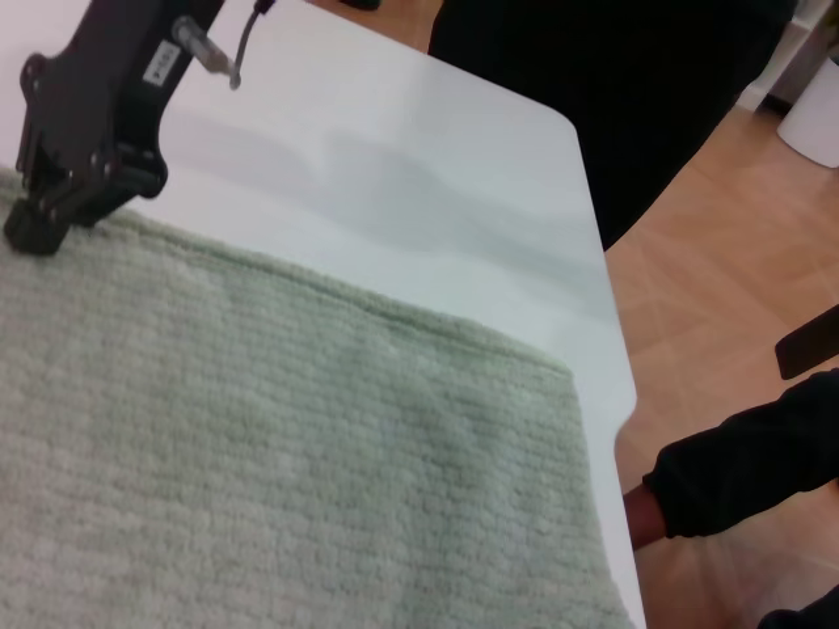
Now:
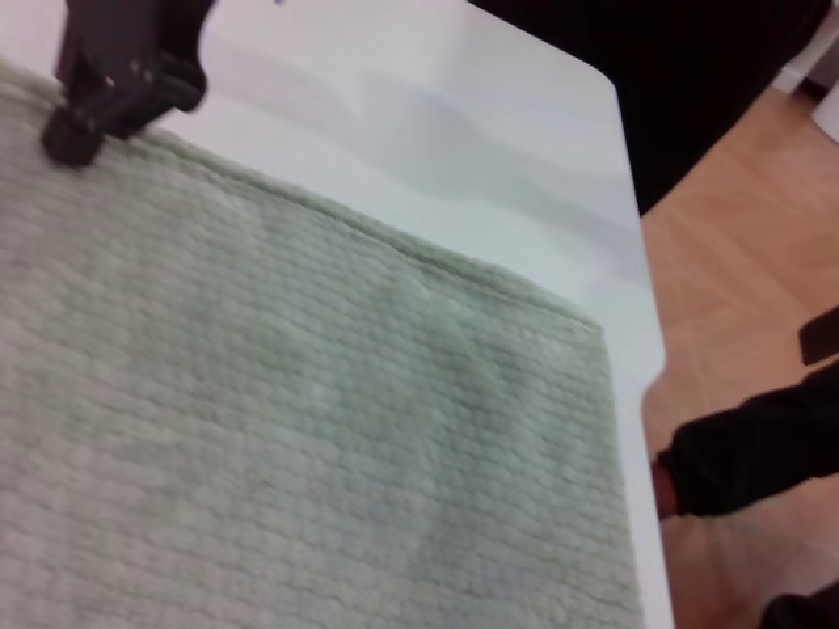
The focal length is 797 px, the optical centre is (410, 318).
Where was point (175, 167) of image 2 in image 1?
[137, 244]
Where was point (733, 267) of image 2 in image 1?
[709, 285]
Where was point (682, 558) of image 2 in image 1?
[678, 583]
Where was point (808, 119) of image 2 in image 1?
[774, 135]
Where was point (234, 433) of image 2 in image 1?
[200, 512]
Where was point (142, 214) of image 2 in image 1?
[102, 293]
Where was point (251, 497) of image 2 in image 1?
[219, 578]
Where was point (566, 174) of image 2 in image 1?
[529, 217]
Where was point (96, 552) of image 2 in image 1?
out of view
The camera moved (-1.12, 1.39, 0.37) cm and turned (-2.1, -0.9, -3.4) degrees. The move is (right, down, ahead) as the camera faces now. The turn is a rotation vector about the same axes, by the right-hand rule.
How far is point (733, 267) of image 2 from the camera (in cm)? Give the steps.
Same point in image 1: (709, 285)
Lens distortion: small
Corrected for the turn = (709, 285) rotated by (2.1, 0.9, 3.4) degrees = (726, 274)
Shift in x = 726 - 733 = -7 px, too small to triangulate
Depth by eye ≈ 193.0 cm
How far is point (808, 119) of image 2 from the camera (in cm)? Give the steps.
Same point in image 1: (774, 135)
Lens distortion: small
Corrected for the turn = (774, 135) rotated by (2.1, 0.9, 3.4) degrees = (804, 125)
Shift in y = 125 - 119 = 6 px, too small to triangulate
Depth by eye ≈ 307.8 cm
